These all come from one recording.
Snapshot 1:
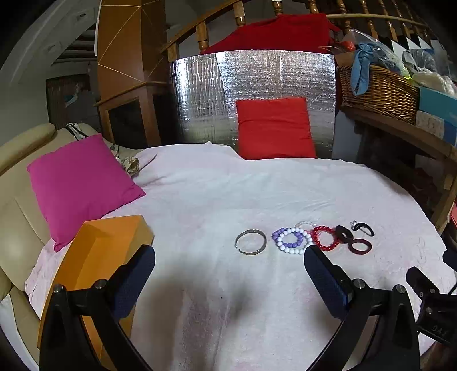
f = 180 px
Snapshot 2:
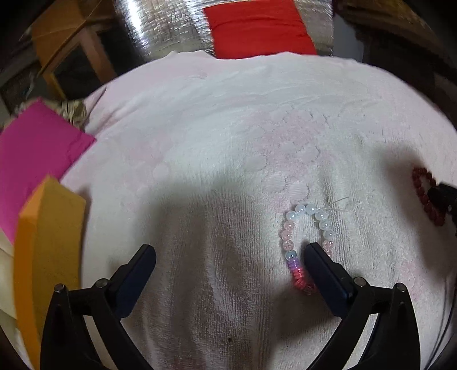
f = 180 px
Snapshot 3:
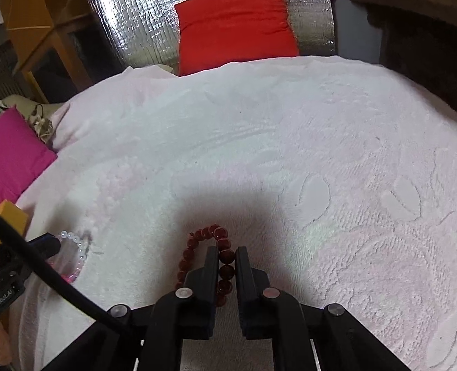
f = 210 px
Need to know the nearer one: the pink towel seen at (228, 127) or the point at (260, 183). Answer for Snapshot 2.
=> The point at (260, 183).
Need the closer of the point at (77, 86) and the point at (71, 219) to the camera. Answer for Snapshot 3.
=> The point at (71, 219).
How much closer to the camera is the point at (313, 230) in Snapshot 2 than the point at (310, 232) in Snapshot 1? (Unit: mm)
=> 223 millimeters.
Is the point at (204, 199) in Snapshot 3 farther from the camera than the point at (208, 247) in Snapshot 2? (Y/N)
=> Y.
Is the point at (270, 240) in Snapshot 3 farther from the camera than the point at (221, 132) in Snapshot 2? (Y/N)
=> N.
